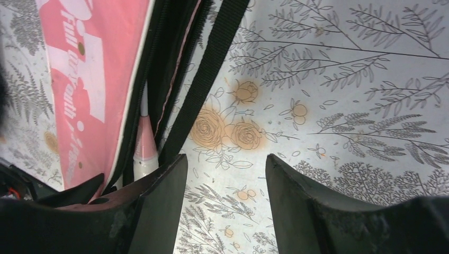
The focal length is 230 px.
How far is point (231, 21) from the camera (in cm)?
17.1
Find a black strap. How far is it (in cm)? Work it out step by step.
Pixel: (209, 59)
Edge pixels: (194, 77), (212, 85)
Apparent size = √((212 - 194)² + (85 - 77)²) = 20 px
Physical size ≈ 1.8 cm
Distance = focal length · physical size / apparent size = 230 · 1.8 / 20 = 20.7 cm
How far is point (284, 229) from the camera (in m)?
0.102
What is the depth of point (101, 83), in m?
0.207
